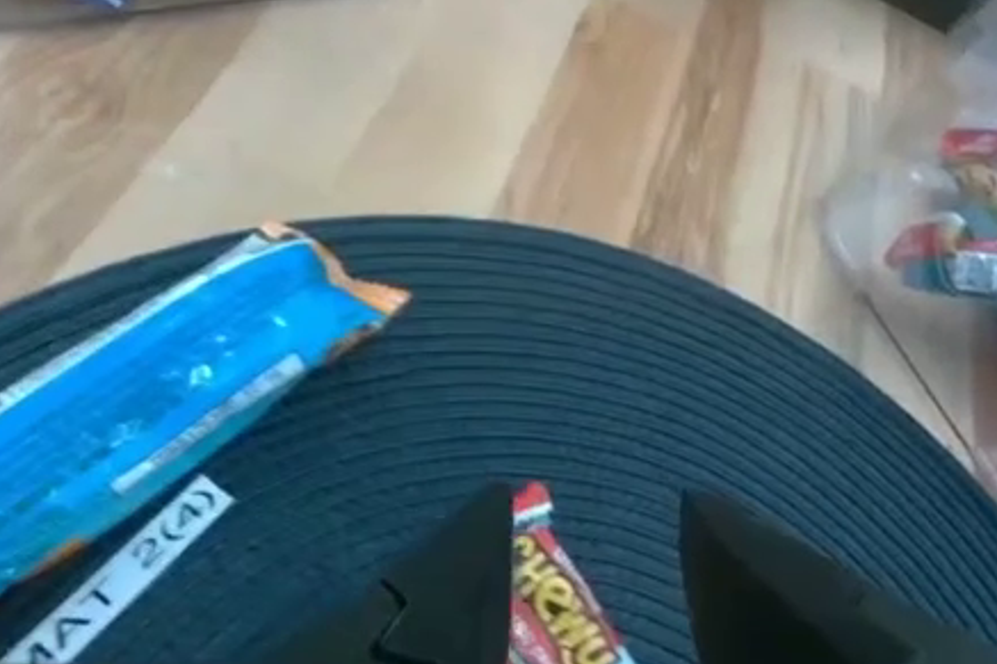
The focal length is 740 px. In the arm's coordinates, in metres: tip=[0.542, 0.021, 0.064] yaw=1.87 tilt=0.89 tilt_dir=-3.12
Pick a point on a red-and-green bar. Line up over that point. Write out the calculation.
Red-and-green bar: pixel (569, 644)
Going straight down, the gripper lands at: (471, 611)
Offset right in the image ≈ 0.017 m
Offset up in the image ≈ -0.008 m
Image right, in the arm's axes = (cos(yaw), sin(yaw)) = (cos(1.87), sin(1.87)) = (-0.295, 0.956)
Image up, in the arm's axes = (-sin(yaw), cos(yaw)) = (-0.956, -0.295)
Move = offset right × image right + offset up × image up = 0.017 × (-0.295, 0.956) + (-0.008) × (-0.956, -0.295) = (0.003, 0.019) m
New position = tip + move = (0.542, 0.021) + (0.003, 0.019) = (0.545, 0.040) m
Length of the move = √(0.003² + 0.019²) = 0.019 m
Lined up to begin with (within 0.02 m)? 0.019 < 0.02, so yes
